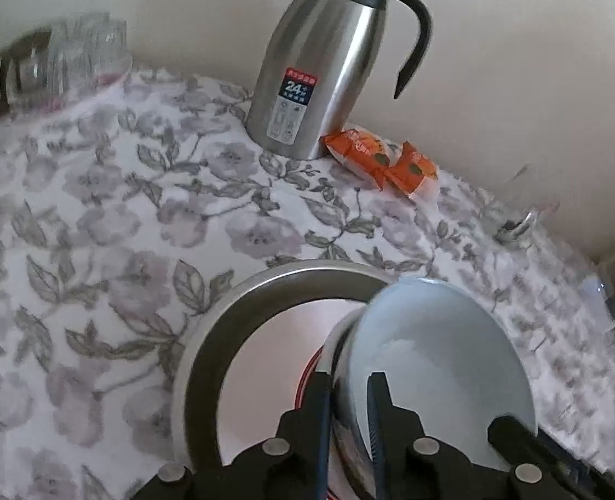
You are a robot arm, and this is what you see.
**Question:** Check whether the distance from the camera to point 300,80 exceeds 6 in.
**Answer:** yep

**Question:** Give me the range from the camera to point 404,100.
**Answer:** approx. 19.4 in

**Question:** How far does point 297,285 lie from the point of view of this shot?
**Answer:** approx. 9.2 in

